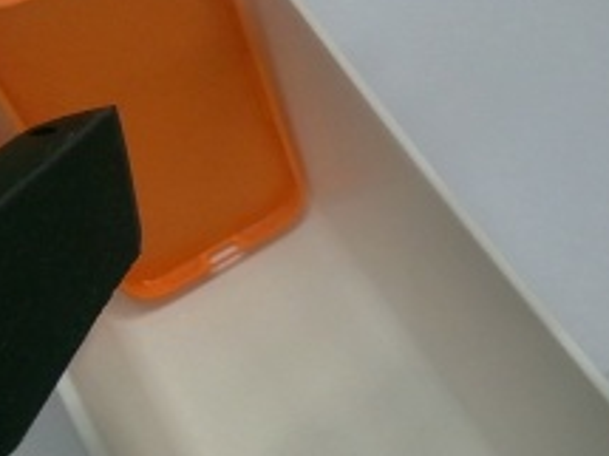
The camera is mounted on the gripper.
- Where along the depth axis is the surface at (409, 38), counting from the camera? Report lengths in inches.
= 11.3
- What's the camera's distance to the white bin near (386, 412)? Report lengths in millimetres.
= 217
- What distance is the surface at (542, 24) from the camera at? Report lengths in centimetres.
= 29.3
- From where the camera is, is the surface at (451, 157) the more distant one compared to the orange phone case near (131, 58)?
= yes
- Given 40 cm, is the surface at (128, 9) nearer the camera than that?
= yes
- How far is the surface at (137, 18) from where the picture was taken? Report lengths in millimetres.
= 186
